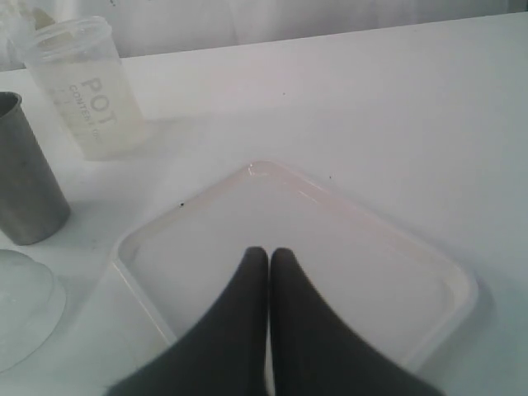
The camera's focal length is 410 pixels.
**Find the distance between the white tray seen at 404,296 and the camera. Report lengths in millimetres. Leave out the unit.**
281

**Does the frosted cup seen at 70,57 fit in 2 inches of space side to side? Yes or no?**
No.

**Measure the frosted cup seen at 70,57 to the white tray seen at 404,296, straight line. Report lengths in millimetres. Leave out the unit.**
383

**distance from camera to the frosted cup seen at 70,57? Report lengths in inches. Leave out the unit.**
16.5

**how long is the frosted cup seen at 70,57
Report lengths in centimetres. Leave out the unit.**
16.4

